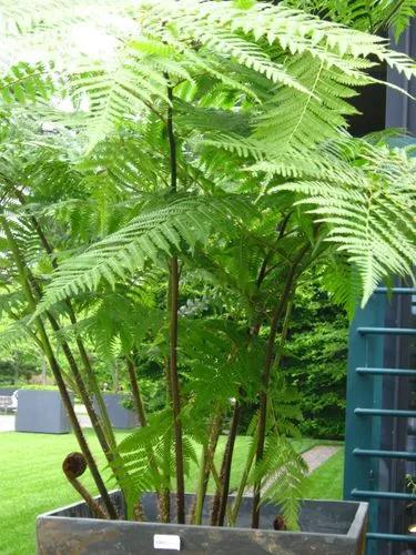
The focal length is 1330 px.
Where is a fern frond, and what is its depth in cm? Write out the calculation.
Location: (141, 243)
Endpoints: (39, 308), (239, 199)
Apparent size = √((239 - 39)² + (308 - 199)²) = 228 px
True size ≈ 63.9 cm
Depth = focal length × true size / apparent size = 1330 × 63.9 / 228 = 372.8 cm
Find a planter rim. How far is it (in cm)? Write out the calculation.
Location: (174, 525)
Endpoints: (37, 516), (363, 523)
Apparent size = √((363 - 37)² + (523 - 516)²) = 326 px
True size ≈ 98.4 cm
Depth = focal length × true size / apparent size = 1330 × 98.4 / 326 = 401.4 cm
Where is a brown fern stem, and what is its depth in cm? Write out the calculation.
Location: (175, 324)
Endpoints: (165, 74), (179, 521)
Apparent size = √((179 - 165)² + (521 - 74)²) = 447 px
True size ≈ 133.5 cm
Depth = focal length × true size / apparent size = 1330 × 133.5 / 447 = 397.2 cm
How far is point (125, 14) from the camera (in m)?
3.539
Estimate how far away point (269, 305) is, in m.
4.137
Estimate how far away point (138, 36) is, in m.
3.505
